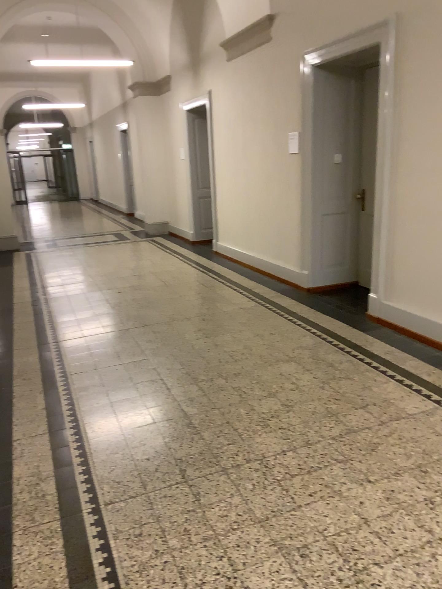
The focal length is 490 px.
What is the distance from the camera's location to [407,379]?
334 centimetres

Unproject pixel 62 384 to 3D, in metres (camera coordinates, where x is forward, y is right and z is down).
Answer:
(3.52, -1.14, 0.70)

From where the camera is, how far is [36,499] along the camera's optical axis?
2320 millimetres

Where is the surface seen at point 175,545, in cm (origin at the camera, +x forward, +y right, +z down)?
(201, -19, 106)

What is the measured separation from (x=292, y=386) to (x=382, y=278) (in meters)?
1.52

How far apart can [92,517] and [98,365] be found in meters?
1.72

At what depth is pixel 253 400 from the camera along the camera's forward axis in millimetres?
3170

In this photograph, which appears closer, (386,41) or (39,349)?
(386,41)

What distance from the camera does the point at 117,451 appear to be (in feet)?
8.80

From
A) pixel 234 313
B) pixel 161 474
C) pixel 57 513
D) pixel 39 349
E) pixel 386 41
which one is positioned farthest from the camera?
pixel 234 313

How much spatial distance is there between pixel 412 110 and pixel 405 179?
53cm

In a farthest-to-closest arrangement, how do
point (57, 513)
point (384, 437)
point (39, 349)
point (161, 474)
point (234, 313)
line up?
point (234, 313), point (39, 349), point (384, 437), point (161, 474), point (57, 513)

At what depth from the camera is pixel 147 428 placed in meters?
2.90

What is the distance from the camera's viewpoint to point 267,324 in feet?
14.7

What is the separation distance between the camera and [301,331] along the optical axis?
4285 mm

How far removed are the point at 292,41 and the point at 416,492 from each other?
4.27 metres

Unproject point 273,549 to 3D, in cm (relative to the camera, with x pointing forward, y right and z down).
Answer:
(196, 22, 105)

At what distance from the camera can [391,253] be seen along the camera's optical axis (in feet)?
13.7

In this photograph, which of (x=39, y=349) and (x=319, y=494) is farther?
(x=39, y=349)

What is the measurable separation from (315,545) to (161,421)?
127 cm

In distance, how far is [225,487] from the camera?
2.34m

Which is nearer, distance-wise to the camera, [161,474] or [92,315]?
[161,474]

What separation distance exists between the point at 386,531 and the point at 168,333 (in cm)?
271
